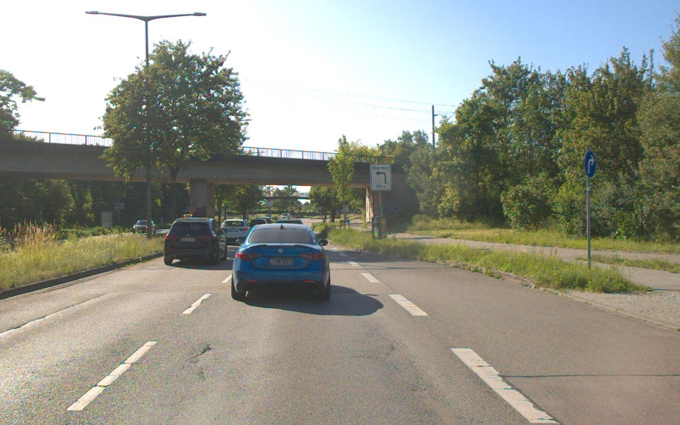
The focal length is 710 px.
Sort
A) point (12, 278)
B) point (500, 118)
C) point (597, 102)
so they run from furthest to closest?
point (500, 118)
point (597, 102)
point (12, 278)

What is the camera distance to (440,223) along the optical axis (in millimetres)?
56727

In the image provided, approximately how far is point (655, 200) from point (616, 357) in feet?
62.7

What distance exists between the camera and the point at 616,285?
14771 mm

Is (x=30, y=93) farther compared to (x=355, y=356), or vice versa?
(x=30, y=93)

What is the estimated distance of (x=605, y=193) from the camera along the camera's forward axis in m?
27.9

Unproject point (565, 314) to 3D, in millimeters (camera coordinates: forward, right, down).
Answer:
(11765, 3697, 1588)

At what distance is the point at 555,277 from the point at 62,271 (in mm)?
11853

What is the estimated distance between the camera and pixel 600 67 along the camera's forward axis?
32.3m

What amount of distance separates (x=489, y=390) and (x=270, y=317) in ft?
17.3

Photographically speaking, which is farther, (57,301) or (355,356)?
(57,301)

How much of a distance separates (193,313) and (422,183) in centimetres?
5311

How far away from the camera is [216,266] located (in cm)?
2305

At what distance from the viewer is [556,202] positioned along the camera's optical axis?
98.6ft

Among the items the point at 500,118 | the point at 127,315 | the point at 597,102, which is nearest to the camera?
the point at 127,315

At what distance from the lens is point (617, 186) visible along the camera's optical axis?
31.6 m

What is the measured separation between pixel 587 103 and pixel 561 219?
15.7 ft

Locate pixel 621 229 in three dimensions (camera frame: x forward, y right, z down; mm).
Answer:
(27499, 10715, 618)

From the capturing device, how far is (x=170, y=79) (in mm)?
37897

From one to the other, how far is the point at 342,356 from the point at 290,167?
2144 inches

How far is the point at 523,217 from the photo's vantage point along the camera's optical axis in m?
35.2

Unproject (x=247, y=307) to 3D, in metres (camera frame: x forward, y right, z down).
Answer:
(12.53, -1.64, 1.60)

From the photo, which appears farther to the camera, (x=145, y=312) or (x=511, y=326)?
(x=145, y=312)
